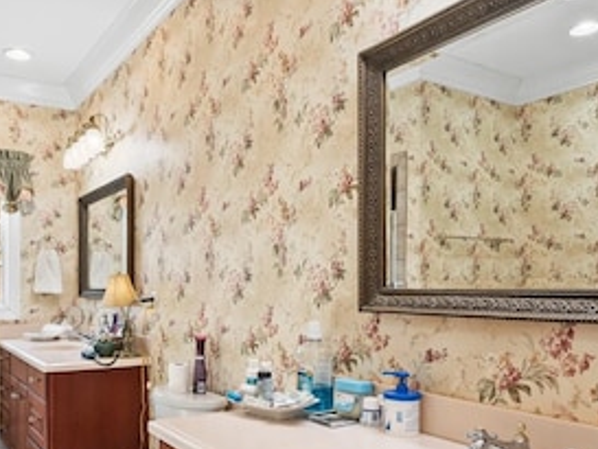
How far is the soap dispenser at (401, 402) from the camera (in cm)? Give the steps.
Endpoints: (401, 369), (401, 434)
Physical size ≈ 16.2 cm
Size in the image = 434 − 369 = 65 px
Focal length ≈ 600 px
Depth = focal length × physical size / size in the image = 600 × 16.2 / 65 = 149.5 cm
